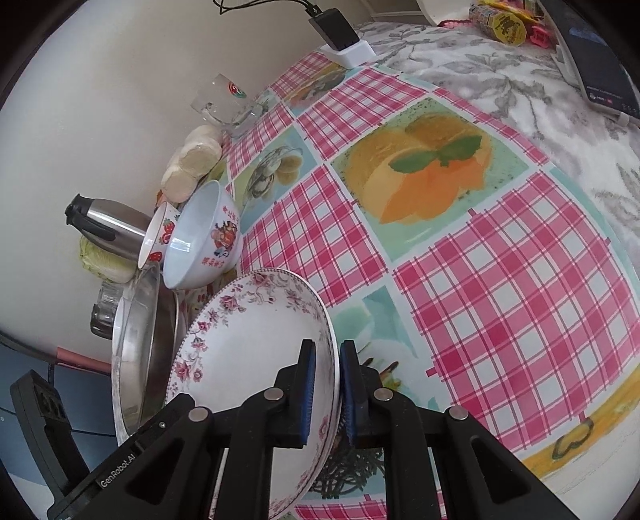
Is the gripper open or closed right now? The gripper is open.
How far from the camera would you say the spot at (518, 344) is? 8.6 cm.
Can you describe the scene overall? A robot gripper reaches over a table covered with a patterned cloth of pink checks and fruit pictures. Dishes, bowls, a metal kettle and a glass mug stand near the wall, and a power adapter and a dark-screened device sit toward the far end.
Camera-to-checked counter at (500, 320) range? 9.4 cm.
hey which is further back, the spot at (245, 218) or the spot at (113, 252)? The spot at (113, 252).
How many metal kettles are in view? Just one
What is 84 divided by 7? 84 divided by 7 is 12.
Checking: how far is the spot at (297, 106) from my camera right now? 26.8 cm.
